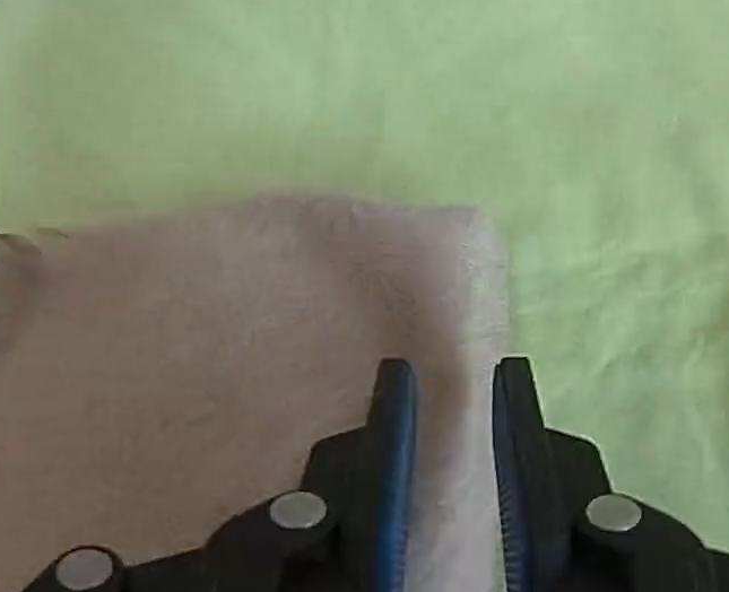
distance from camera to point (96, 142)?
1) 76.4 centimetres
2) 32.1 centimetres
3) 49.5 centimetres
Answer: 2
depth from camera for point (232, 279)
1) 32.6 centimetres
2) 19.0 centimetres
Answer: 2
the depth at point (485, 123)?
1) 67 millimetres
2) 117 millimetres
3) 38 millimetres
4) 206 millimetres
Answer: 4
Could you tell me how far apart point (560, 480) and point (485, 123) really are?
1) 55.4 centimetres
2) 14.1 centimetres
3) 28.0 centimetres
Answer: 2
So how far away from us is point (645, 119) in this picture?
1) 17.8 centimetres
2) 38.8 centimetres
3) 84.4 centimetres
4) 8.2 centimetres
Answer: 1
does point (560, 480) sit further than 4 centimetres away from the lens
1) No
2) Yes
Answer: 2
